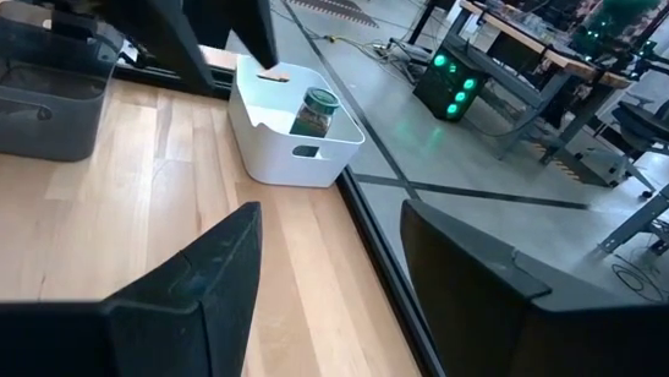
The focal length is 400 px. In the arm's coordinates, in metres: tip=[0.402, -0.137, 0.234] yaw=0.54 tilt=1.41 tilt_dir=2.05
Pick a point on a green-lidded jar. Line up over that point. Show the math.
Green-lidded jar: at (321, 109)
Spot straight below the gripper: below the picture
Offset right in the picture ≈ 0.065 m
Offset up in the picture ≈ 0.350 m
Picture right, in the arm's axes = (cos(yaw), sin(yaw)) = (cos(0.54), sin(0.54)) = (0.858, 0.514)
Picture up, in the arm's axes = (-sin(yaw), cos(yaw)) = (-0.514, 0.858)
Move = offset right * picture right + offset up * picture up = 0.065 * (0.858, 0.514) + 0.350 * (-0.514, 0.858) = (-0.124, 0.334) m
Goal = tip + move = (0.402, -0.137) + (-0.124, 0.334) = (0.278, 0.197) m
Distance to move = sqrt((-0.124)^2 + 0.334^2) = 0.356 m
Lined up to begin with (within 0.02 m)? 0.356 >= 0.02, so no
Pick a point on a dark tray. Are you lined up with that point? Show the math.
Dark tray: at (21, 102)
Spot straight below the gripper: below the picture
Offset right in the picture ≈ -0.211 m
Offset up in the picture ≈ 0.244 m
Picture right, in the arm's axes = (cos(yaw), sin(yaw)) = (cos(0.54), sin(0.54)) = (0.858, 0.514)
Picture up, in the arm's axes = (-sin(yaw), cos(yaw)) = (-0.514, 0.858)
Move = offset right * picture right + offset up * picture up = -0.211 * (0.858, 0.514) + 0.244 * (-0.514, 0.858) = (-0.306, 0.101) m
Goal = tip + move = (0.402, -0.137) + (-0.306, 0.101) = (0.096, -0.036) m
Distance to move = sqrt((-0.306)^2 + 0.101^2) = 0.322 m
Lined up (within 0.02 m)? 0.322 >= 0.02, so no
